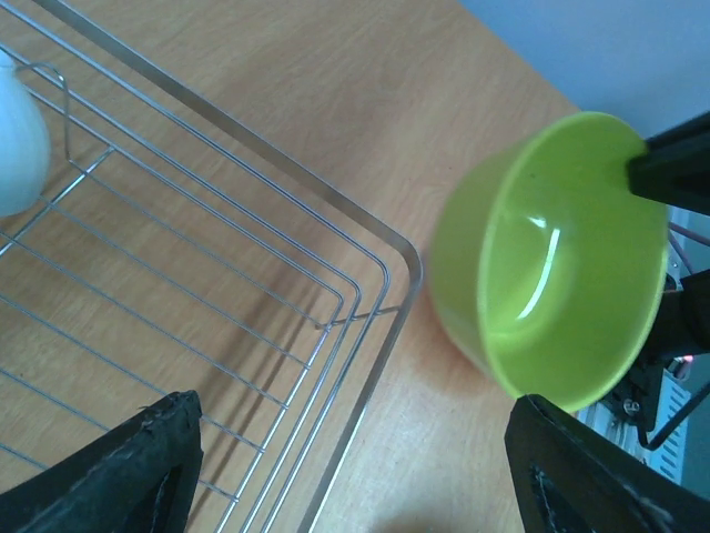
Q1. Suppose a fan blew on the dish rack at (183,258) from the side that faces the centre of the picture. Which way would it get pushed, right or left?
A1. left

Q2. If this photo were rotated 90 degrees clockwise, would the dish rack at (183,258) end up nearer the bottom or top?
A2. top

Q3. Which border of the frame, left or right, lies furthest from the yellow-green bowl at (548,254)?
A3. left

